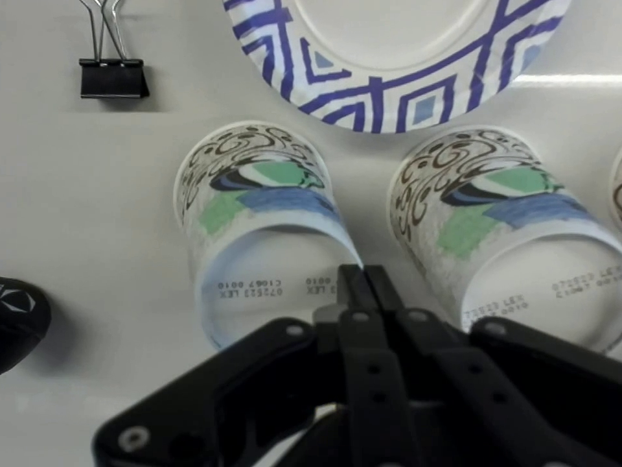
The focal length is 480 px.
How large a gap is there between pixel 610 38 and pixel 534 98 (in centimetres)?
4.0

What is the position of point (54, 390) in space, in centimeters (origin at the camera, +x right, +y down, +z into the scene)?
(-19.1, 11.7, 34.2)

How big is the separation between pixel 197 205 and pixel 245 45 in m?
0.075

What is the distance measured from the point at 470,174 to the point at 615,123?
97mm

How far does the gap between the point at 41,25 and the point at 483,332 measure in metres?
0.259

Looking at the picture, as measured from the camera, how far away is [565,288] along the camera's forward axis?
0.577ft

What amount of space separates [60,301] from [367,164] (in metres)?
0.222

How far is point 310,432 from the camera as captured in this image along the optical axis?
90 mm

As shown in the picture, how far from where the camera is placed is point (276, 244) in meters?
0.166

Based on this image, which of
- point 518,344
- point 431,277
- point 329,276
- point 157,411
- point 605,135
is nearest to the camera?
point 157,411

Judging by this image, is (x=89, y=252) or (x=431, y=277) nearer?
(x=431, y=277)

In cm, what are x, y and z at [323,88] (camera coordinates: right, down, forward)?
(0.6, -6.7, 22.1)

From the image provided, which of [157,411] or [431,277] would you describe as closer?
[157,411]

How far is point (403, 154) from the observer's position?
0.868 feet

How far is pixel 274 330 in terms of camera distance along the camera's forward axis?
11.9 centimetres

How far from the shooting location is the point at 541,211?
0.589 feet

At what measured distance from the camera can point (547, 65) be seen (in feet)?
0.802

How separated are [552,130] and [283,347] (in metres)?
0.212

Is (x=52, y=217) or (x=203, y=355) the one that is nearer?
(x=52, y=217)

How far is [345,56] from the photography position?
0.239 metres

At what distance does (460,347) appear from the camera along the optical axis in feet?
0.358

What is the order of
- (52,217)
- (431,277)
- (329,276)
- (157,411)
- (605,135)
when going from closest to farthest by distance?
(157,411) < (329,276) < (431,277) < (605,135) < (52,217)

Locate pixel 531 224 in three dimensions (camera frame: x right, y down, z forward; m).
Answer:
(0.078, -0.003, 0.174)
